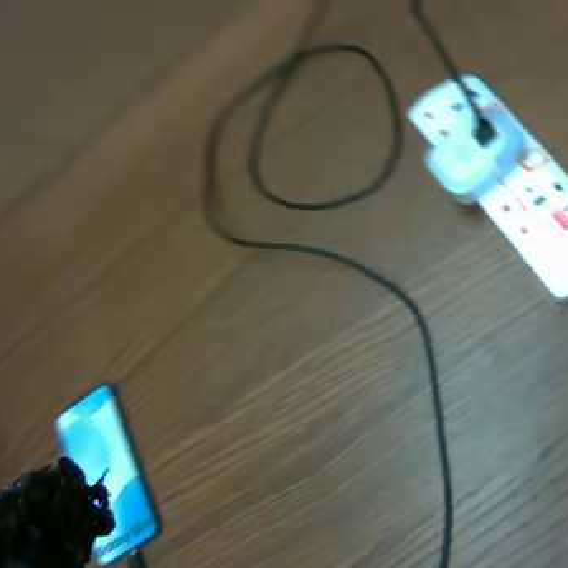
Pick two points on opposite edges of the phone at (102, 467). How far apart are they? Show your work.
True span ≈ 15.6 cm
Opposite edges: (80, 399), (130, 550)
Apparent span = sqrt((130 - 80)^2 + (550 - 399)^2) = 159 px
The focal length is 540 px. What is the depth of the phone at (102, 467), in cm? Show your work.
Distance = focal length * true span / apparent span = 540 * 15.6 / 159 = 53.0 cm
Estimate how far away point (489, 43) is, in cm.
47.1
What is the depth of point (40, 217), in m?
0.63
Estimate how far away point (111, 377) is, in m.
0.54
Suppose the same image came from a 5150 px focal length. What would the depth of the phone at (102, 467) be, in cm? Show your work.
Distance = focal length * true span / apparent span = 5150 * 15.6 / 159 = 505.3 cm
